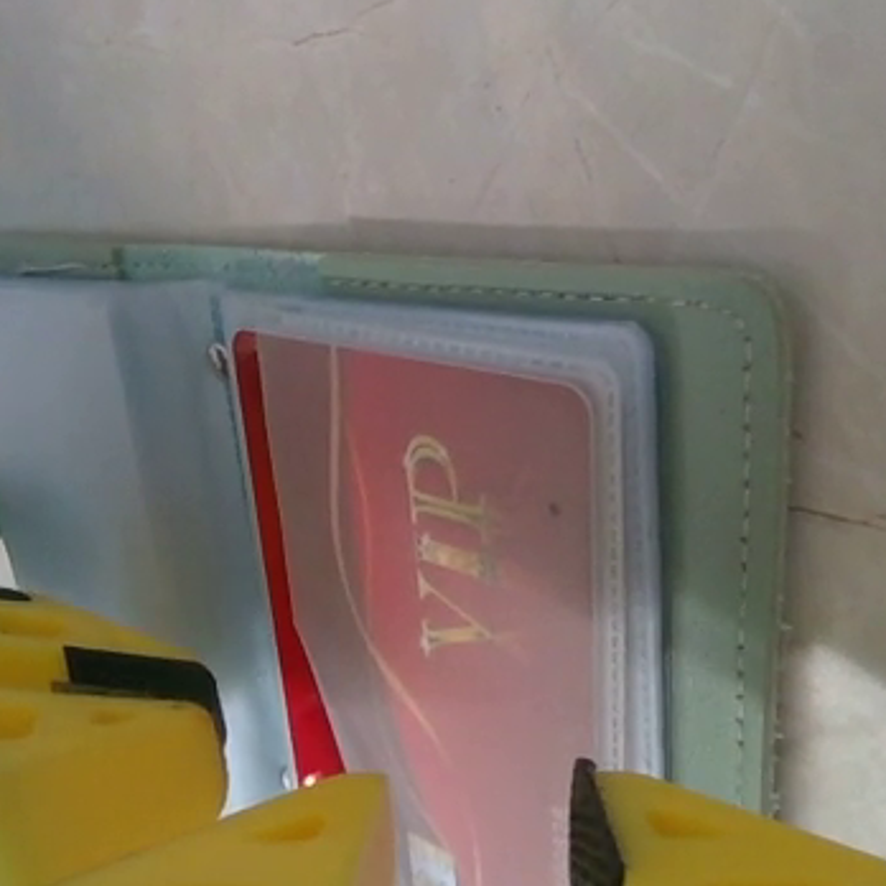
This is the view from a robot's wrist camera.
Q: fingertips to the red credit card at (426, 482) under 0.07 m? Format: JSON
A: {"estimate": true}
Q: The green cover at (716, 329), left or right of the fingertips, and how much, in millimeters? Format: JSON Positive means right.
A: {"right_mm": 22}
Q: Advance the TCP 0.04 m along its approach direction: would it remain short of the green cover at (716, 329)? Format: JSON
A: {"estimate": false}
